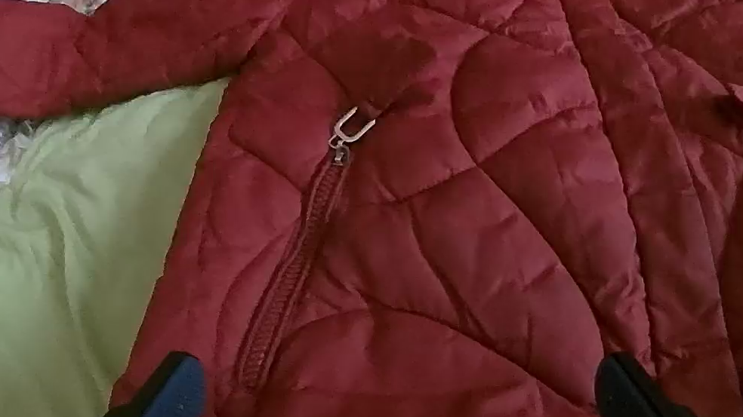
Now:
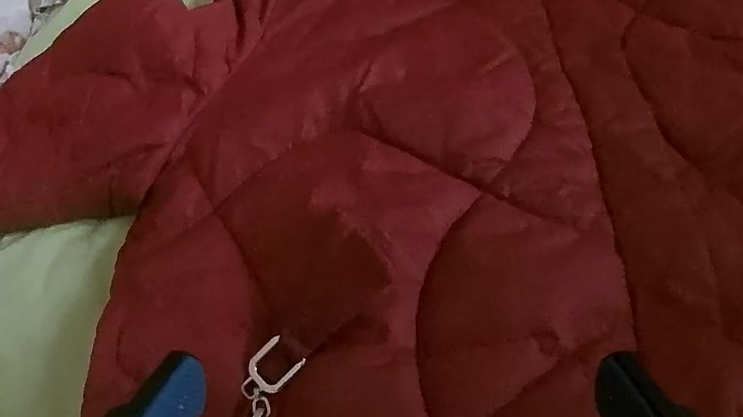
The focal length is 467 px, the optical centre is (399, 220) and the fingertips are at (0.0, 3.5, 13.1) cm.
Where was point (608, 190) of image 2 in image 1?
[577, 36]
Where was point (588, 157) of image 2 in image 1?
[563, 19]
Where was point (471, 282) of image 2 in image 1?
[486, 73]
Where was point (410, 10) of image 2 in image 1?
out of view
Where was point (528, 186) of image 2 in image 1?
[521, 29]
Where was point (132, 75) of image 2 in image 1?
out of view
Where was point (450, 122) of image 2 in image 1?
out of view
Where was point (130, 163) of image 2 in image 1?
[238, 32]
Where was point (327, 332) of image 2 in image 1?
[391, 101]
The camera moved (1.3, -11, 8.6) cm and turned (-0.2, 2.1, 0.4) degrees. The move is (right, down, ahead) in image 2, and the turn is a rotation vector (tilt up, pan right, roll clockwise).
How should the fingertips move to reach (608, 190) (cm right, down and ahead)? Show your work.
Same point in image 1: (577, 36)
Lens distortion: too large to triangulate
Depth by eye ≈ 19.2 cm
Right of the camera ≈ 9.3 cm
Down from the camera ≈ -1.3 cm
Offset = (right, down, depth) − fingertips = (9.3, -1.3, 19.2) − (0.0, 3.5, 13.1) = (9.3, -4.8, 6.1) cm
Between the fingers? no
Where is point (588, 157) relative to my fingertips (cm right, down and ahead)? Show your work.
Same point in image 1: (563, 19)
Lens distortion: too large to triangulate
Depth by eye ≈ 20.2 cm
Right of the camera ≈ 8.7 cm
Down from the camera ≈ -2.9 cm
Offset = (right, down, depth) − fingertips = (8.7, -2.9, 20.2) − (0.0, 3.5, 13.1) = (8.7, -6.4, 7.1) cm
Between the fingers? no
